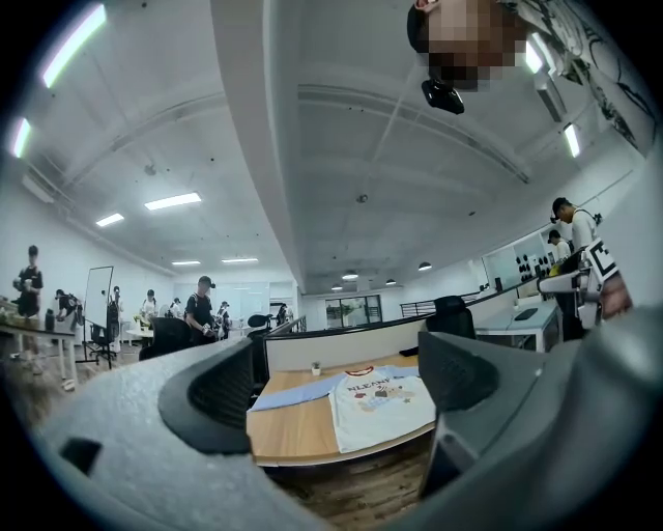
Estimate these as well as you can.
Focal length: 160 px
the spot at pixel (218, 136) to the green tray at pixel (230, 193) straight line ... No green tray visible.
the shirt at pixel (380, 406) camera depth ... 0.49 m.
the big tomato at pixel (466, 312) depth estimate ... Not in frame.
